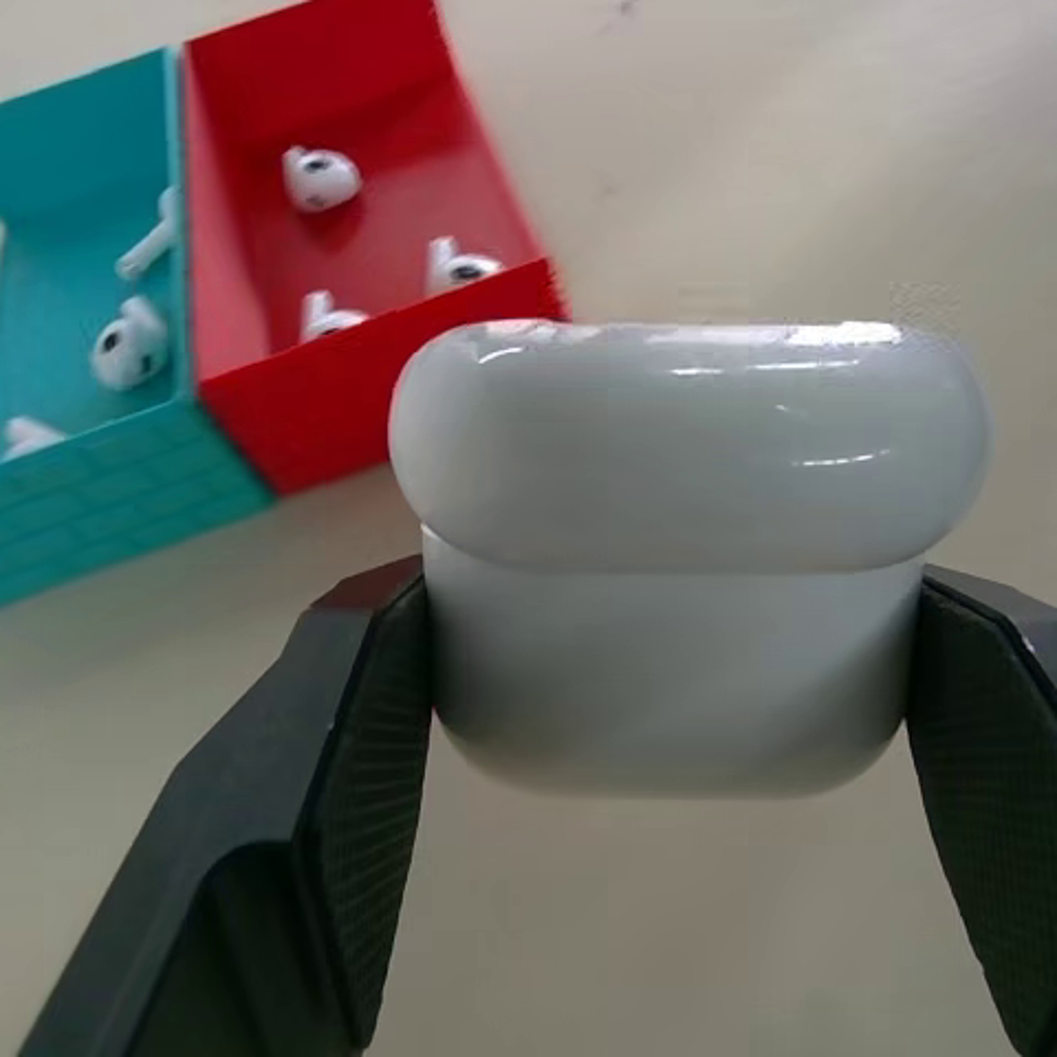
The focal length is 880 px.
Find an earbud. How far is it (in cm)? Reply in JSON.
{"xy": [131, 351], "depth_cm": 27.3}
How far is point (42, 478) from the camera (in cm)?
22.0
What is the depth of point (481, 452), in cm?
7.6
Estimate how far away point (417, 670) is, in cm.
8.8
